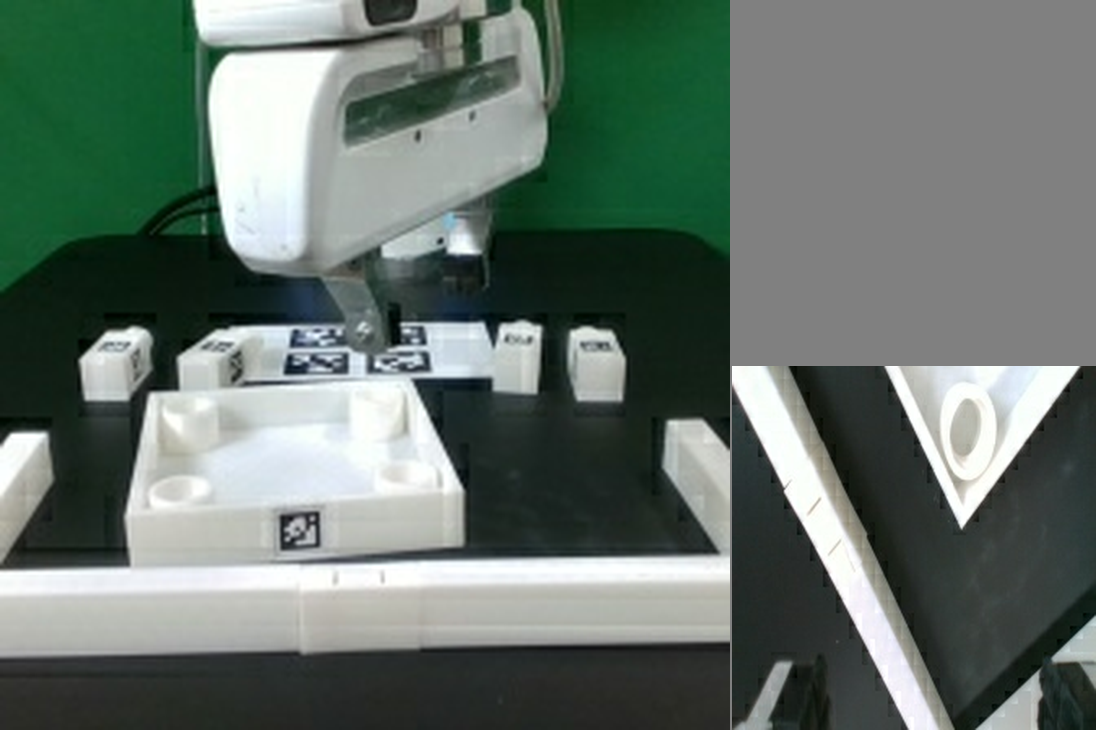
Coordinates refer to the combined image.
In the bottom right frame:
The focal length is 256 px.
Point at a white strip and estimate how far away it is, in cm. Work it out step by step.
Pixel: (833, 537)
Edge pixels: (820, 558), (865, 537)
Size in pixels = √((865 − 820)² + (558 − 537)²) = 50 px
True size ≈ 3.4 cm
Distance = focal length × true size / size in pixels = 256 × 3.4 / 50 = 17.4 cm
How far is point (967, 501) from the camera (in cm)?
16.9
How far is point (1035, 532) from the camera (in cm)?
20.7
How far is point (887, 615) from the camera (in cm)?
19.0
